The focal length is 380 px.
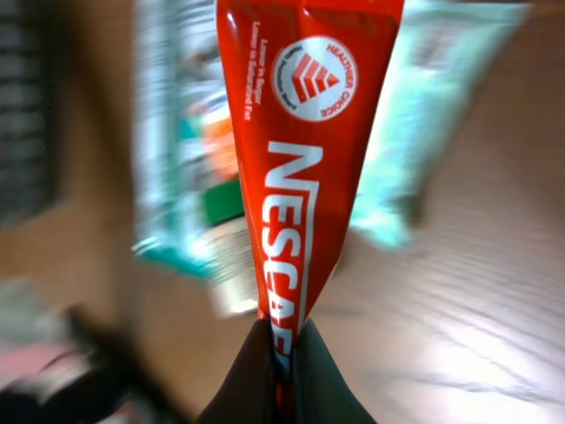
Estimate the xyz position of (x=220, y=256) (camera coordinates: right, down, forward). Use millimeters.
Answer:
(-40, 28, 246)

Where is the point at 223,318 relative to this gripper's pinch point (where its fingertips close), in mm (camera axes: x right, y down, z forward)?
(-56, 68, 271)

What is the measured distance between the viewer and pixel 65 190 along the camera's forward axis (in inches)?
23.48

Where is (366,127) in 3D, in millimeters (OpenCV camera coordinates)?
(15, -15, 67)

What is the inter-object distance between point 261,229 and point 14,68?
21.99 inches

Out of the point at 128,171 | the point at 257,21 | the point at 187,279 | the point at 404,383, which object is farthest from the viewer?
the point at 128,171

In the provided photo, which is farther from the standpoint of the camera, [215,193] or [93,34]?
[93,34]

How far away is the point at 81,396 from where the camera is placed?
0.459m

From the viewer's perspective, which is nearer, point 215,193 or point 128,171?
point 215,193

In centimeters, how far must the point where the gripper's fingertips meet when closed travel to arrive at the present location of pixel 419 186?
15.4

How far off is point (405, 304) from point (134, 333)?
396 millimetres

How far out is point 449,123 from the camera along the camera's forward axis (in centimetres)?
19.9

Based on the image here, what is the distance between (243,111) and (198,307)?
14.01 inches

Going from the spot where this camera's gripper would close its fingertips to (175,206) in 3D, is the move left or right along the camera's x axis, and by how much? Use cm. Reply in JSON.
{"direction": "left", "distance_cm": 10.0}

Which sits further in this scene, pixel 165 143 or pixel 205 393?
pixel 205 393

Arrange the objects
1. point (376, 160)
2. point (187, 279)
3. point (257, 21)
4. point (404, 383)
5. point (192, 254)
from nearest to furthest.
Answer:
point (257, 21) → point (376, 160) → point (404, 383) → point (192, 254) → point (187, 279)

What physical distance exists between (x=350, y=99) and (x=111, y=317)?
57.6 cm

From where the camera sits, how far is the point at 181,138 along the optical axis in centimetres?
34.5

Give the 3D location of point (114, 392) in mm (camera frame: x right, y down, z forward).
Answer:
(-211, 227, 475)

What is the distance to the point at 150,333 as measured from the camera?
473 mm

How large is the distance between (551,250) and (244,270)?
0.533 feet

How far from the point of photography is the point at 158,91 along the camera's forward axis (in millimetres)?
359

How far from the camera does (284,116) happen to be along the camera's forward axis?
6.5 centimetres

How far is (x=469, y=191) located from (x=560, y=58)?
0.233 feet

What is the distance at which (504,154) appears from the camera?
0.189 metres

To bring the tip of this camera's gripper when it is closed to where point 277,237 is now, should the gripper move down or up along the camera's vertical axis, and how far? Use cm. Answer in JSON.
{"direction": "up", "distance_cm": 3.0}

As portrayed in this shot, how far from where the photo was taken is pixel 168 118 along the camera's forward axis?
353 millimetres
